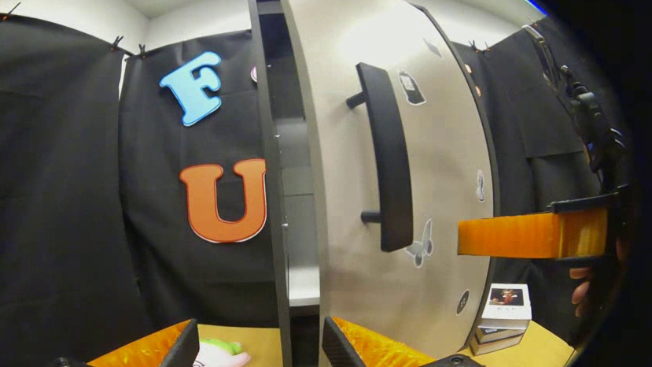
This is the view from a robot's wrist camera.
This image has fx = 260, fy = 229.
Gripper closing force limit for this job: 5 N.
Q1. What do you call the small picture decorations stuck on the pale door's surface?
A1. Stickers

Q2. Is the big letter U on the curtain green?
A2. No, it's orange.

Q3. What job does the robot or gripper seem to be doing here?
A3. Opening or closing a cabinet door

Q4. Work out how far the plush toy located at <212, 362> is from the camera's viewpoint. Give it in millimeters. Leave out the unit.
A4. 395

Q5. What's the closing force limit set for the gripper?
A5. The gripper's closing force limit is 5 N.

